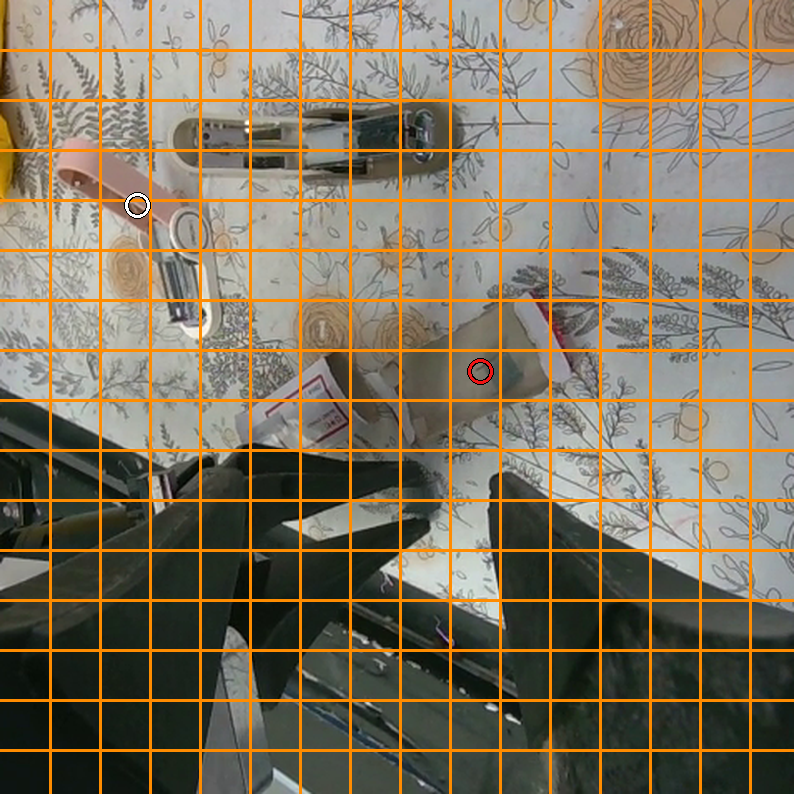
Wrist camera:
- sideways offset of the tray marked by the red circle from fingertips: 1.8in to the right
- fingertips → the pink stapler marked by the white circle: 8.6in
